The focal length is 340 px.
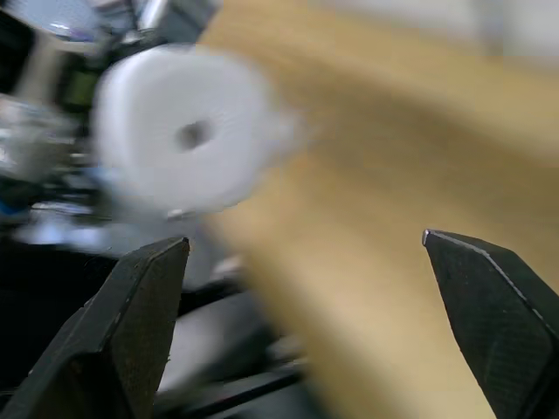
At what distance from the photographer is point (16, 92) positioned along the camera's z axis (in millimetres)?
223

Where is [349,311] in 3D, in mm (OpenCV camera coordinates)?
(56, 83, 278)

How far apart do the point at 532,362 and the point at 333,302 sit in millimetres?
234

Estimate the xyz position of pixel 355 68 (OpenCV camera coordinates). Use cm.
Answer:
(7.6, -14.2, 34.4)

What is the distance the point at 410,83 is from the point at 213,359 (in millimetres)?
372

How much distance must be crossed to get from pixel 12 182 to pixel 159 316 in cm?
28.7

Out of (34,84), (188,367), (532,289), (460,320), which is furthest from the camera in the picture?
(188,367)

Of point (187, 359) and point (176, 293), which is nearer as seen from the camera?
point (176, 293)

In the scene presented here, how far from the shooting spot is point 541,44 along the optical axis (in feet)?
0.764

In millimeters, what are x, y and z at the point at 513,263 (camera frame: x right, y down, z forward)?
(49, 11, 72)

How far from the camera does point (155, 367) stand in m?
0.076

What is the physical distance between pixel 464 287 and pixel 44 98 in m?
0.271

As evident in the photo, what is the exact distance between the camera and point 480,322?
0.075 meters

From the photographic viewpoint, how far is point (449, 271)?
89 mm

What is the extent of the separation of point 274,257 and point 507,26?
0.265 m

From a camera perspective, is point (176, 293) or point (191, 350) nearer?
point (176, 293)

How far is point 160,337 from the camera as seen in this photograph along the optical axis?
0.258 feet

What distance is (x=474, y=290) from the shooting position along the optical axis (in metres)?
0.078

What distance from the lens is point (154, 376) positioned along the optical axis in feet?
0.245

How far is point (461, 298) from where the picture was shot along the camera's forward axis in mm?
84

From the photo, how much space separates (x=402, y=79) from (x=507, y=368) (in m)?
0.290

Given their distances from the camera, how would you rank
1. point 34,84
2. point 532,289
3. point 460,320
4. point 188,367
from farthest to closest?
1. point 188,367
2. point 34,84
3. point 460,320
4. point 532,289

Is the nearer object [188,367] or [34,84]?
[34,84]
